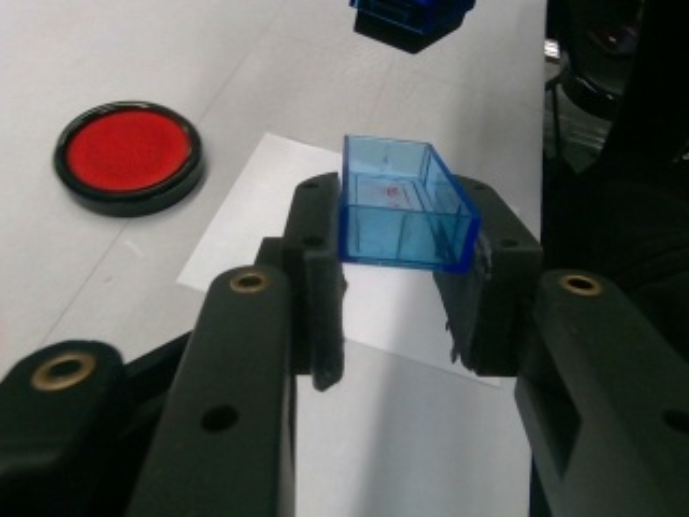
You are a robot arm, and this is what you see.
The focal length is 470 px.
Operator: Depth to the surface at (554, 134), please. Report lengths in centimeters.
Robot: 126.0cm
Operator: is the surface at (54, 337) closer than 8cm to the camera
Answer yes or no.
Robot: no
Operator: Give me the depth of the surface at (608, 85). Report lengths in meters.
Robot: 0.728m
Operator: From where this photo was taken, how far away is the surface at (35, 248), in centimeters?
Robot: 21.1cm
